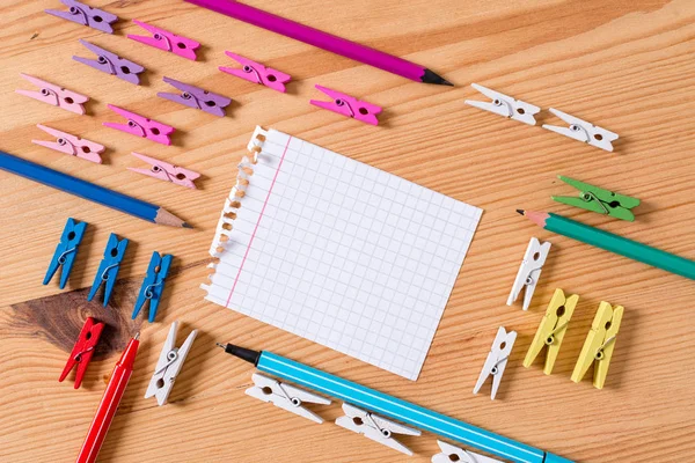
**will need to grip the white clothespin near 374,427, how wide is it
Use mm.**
8 millimeters

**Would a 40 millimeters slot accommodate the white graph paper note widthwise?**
no

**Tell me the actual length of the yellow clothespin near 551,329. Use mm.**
28 millimeters

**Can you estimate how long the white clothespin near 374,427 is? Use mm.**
26 millimeters

